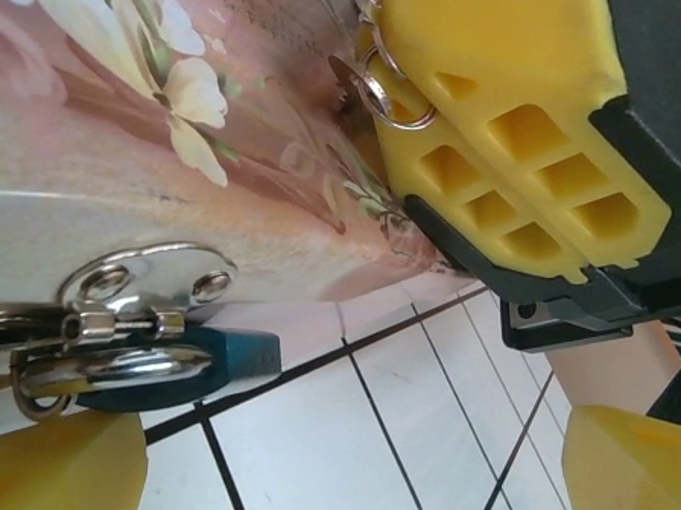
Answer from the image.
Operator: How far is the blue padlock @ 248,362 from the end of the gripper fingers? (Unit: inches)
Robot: 0.8
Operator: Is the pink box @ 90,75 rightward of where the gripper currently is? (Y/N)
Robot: N
